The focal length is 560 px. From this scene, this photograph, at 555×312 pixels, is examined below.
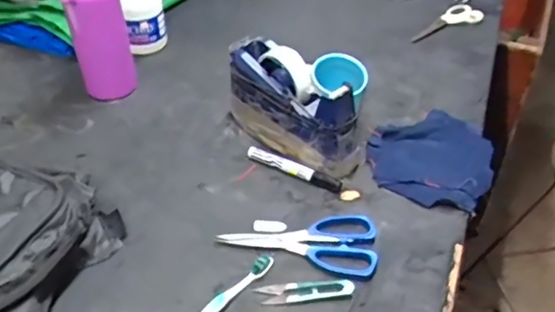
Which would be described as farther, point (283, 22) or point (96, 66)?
point (283, 22)

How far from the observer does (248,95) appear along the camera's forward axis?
753 millimetres

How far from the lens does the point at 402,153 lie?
0.74 meters

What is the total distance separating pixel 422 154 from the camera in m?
0.74

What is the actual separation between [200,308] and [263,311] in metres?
0.07

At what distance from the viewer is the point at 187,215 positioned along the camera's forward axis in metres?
0.68

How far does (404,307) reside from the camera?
1.887ft

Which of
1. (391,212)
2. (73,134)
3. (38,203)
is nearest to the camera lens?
(38,203)

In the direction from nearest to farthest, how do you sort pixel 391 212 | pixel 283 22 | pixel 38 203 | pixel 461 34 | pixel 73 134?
pixel 38 203
pixel 391 212
pixel 73 134
pixel 461 34
pixel 283 22

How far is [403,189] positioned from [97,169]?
1.285 ft

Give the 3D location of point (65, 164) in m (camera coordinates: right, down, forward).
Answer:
(-0.278, 0.011, 0.735)

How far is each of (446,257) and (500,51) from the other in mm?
807

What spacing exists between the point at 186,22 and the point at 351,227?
695mm

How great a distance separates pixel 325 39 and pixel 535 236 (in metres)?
0.82

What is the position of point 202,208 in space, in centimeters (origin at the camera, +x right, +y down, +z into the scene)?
(-9.3, 6.5, 68.9)

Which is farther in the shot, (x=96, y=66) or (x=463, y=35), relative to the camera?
(x=463, y=35)

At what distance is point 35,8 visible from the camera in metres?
0.94

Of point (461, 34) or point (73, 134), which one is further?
point (461, 34)

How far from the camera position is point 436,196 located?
2.258 feet

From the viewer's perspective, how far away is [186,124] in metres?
0.80

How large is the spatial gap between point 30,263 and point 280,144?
0.34 metres

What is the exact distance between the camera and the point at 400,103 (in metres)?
0.85

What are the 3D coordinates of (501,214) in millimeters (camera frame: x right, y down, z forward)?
(658, 172, 1646)
